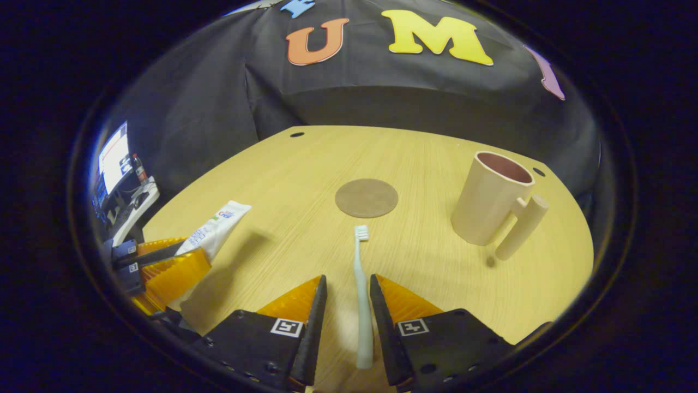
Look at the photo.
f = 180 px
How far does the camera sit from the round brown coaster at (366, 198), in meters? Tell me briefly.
The round brown coaster at (366, 198) appears at a camera distance of 0.256 m.
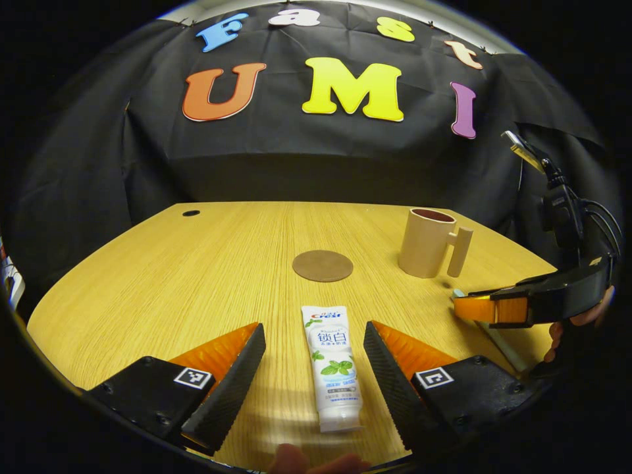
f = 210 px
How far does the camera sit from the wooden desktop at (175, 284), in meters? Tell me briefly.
The wooden desktop at (175, 284) appears at a camera distance of 0.241 m.
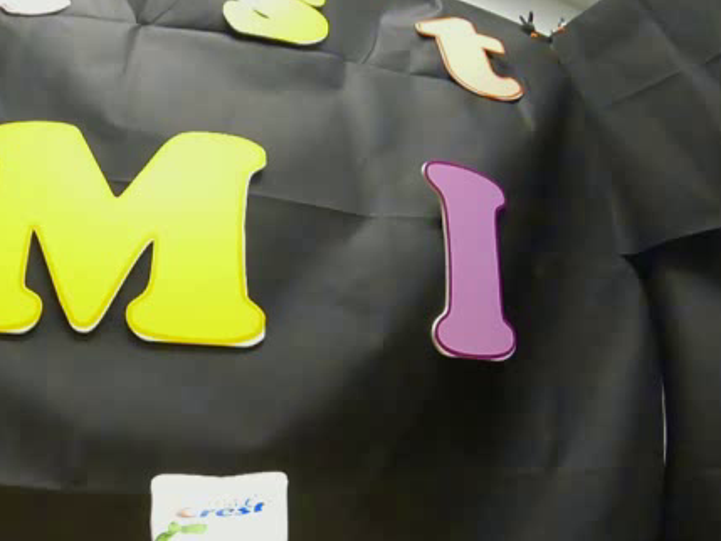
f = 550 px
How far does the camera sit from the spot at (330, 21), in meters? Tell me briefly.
The spot at (330, 21) appears at a camera distance of 0.913 m.
